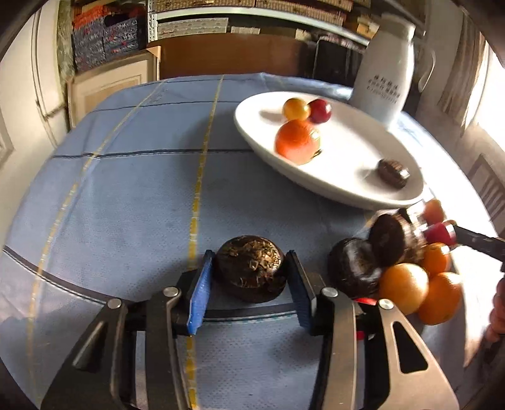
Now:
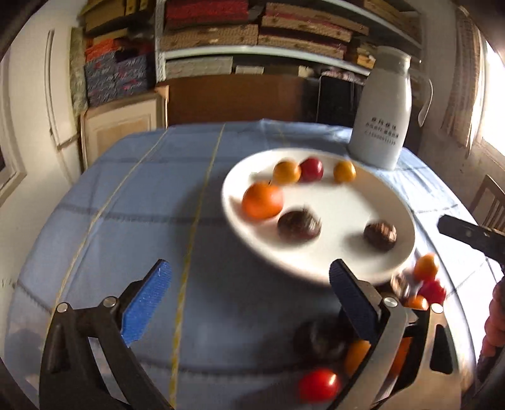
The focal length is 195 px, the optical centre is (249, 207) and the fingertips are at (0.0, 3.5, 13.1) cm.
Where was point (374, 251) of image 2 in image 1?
[388, 186]
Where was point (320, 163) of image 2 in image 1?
[328, 105]
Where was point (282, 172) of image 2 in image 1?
[292, 107]
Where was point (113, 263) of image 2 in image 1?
[111, 198]
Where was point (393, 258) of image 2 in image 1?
[406, 194]
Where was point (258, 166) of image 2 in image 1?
[267, 104]
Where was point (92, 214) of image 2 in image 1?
[86, 156]
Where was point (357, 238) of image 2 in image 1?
[371, 173]
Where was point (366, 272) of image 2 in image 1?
[386, 202]
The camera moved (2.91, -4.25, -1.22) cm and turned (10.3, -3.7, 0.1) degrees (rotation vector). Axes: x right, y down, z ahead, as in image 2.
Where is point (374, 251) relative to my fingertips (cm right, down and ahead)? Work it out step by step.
In image 1: (388, 186)
Lens distortion: too large to triangulate
Depth by eye ≈ 18.5 cm
Right of the camera ≈ 14.3 cm
Down from the camera ≈ 5.0 cm
Offset = (right, down, depth) - fingertips = (14.3, 5.0, 18.5) - (0.0, 3.5, 13.1) = (14.3, 1.5, 5.4) cm
Between the fingers? no
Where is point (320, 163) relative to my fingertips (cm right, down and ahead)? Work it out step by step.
In image 1: (328, 105)
Lens distortion: too large to triangulate
Depth by eye ≈ 27.3 cm
Right of the camera ≈ 10.6 cm
Down from the camera ≈ -6.6 cm
Offset = (right, down, depth) - fingertips = (10.6, -6.6, 27.3) - (0.0, 3.5, 13.1) = (10.6, -10.1, 14.2) cm
Between the fingers? no
